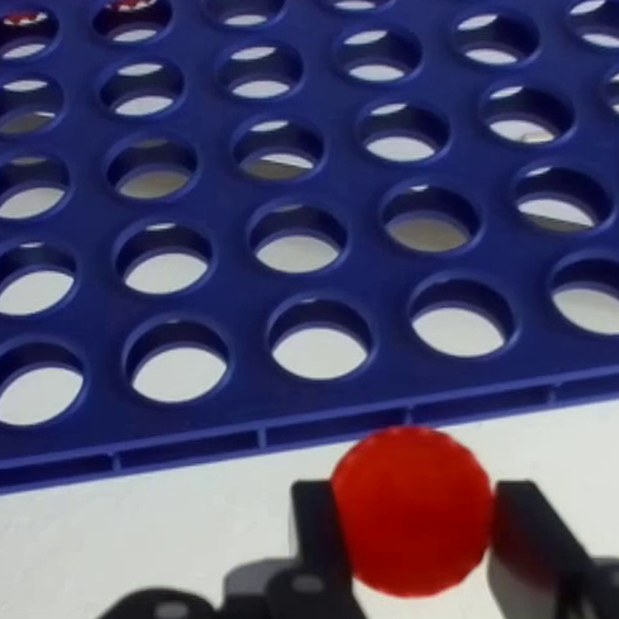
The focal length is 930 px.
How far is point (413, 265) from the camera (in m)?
0.228
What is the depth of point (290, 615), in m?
0.119
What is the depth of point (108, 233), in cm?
23.3
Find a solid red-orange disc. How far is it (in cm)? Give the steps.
Pixel: (413, 491)
Opposite edges: (398, 426), (435, 593)
Span in the image = √((435 - 398)² + (593 - 426)²) = 171 px
Real span ≈ 2.9 cm
Distance = focal length × real span / span in the image = 930 × 2.9 / 171 = 15.8 cm
